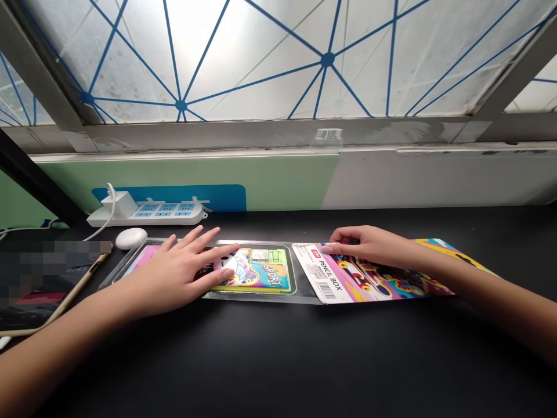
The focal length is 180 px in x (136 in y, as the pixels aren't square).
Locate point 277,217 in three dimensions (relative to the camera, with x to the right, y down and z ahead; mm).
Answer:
(-8, 29, 492)

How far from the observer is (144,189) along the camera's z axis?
367mm

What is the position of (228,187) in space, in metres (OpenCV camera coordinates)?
(-0.114, -0.063, 0.398)

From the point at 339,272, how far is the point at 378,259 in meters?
0.056

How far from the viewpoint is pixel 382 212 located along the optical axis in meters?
0.489

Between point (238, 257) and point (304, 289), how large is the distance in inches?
3.93

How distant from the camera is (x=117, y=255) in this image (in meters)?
0.278

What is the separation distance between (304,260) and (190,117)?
1.326 feet

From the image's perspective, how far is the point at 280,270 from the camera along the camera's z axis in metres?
0.257

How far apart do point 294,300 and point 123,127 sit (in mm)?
500

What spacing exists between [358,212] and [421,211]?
131mm

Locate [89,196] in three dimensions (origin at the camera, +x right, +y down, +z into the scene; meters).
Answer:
(-0.434, -0.037, 0.346)

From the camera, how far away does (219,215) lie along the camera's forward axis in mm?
480

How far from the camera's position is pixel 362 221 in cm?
48.9

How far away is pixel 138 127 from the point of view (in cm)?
32.5

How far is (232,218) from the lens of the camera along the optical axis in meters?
0.458

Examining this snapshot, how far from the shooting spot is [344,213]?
0.485 metres

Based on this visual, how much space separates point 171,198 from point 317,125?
38.6 cm
